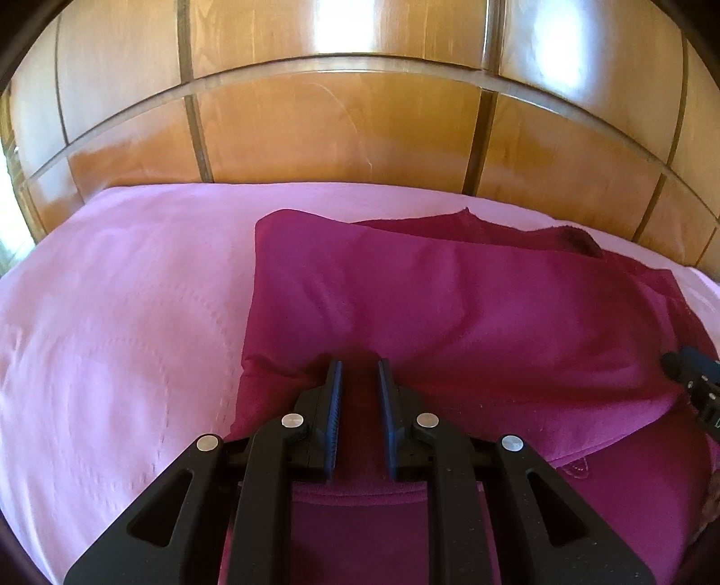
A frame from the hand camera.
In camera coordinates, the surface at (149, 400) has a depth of 5 inches.
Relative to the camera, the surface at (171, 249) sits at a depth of 9 inches.
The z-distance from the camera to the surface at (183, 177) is 14 inches.
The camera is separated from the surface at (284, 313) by 5 inches.
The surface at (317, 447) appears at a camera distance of 3 inches.
